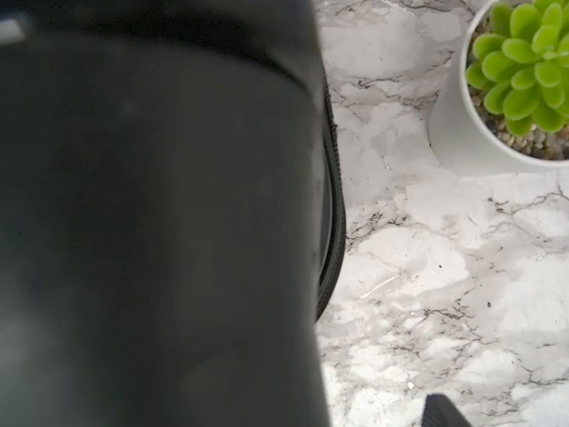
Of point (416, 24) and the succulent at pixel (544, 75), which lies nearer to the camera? the succulent at pixel (544, 75)
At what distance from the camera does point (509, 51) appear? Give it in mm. 145 mm
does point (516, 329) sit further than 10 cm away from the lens yes
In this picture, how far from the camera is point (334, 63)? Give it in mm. 262 mm
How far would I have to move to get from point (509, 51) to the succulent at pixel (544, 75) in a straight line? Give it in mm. 18 mm
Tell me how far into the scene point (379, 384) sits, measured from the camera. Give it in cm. 24 cm
